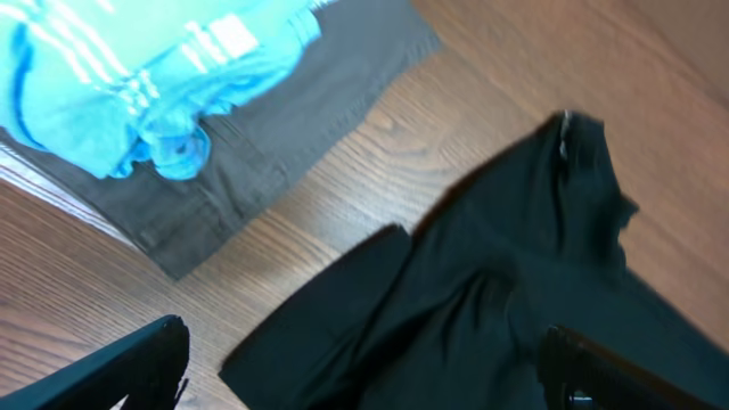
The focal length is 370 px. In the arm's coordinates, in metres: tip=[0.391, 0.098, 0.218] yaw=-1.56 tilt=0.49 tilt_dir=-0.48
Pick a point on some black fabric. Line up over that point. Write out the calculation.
Black fabric: at (408, 331)
Spot straight below the gripper: (300, 236)
Offset right in the picture ≈ 0.093 m
Offset up in the picture ≈ -0.083 m
Picture right, in the arm's axes = (cos(yaw), sin(yaw)) = (cos(-1.56), sin(-1.56)) = (0.011, -1.000)
Picture up, in the arm's axes = (-sin(yaw), cos(yaw)) = (1.000, 0.011)
Move = offset right · picture right + offset up · picture up = 0.093 · (0.011, -1.000) + (-0.083) · (1.000, 0.011) = (-0.082, -0.094) m
Target = tip + move = (0.391, 0.098) + (-0.082, -0.094) = (0.309, 0.004) m
Distance to move = √((-0.082)² + (-0.094)²) = 0.125 m
Lined up before moving (within 0.02 m)? 0.125 ≥ 0.02, so no
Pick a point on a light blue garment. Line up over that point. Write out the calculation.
Light blue garment: at (105, 113)
Spot straight below the gripper: (300, 236)
Offset right in the picture ≈ -0.114 m
Offset up in the picture ≈ 0.080 m
Picture right, in the arm's axes = (cos(yaw), sin(yaw)) = (cos(-1.56), sin(-1.56)) = (0.011, -1.000)
Picture up, in the arm's axes = (-sin(yaw), cos(yaw)) = (1.000, 0.011)
Move = offset right · picture right + offset up · picture up = -0.114 · (0.011, -1.000) + 0.080 · (1.000, 0.011) = (0.079, 0.115) m
Target = tip + move = (0.391, 0.098) + (0.079, 0.115) = (0.470, 0.213) m
Distance to move = √(0.079² + 0.115²) = 0.140 m
Lined up before moving (within 0.02 m)? 0.140 ≥ 0.02, so no
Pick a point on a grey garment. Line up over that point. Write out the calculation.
Grey garment: at (178, 218)
Spot straight below the gripper: (300, 236)
Offset right in the picture ≈ -0.078 m
Offset up in the picture ≈ 0.021 m
Picture right, in the arm's axes = (cos(yaw), sin(yaw)) = (cos(-1.56), sin(-1.56)) = (0.011, -1.000)
Picture up, in the arm's axes = (-sin(yaw), cos(yaw)) = (1.000, 0.011)
Move = offset right · picture right + offset up · picture up = -0.078 · (0.011, -1.000) + 0.021 · (1.000, 0.011) = (0.020, 0.078) m
Target = tip + move = (0.391, 0.098) + (0.020, 0.078) = (0.411, 0.176) m
Distance to move = √(0.020² + 0.078²) = 0.081 m
Lined up before moving (within 0.02 m)? 0.081 ≥ 0.02, so no
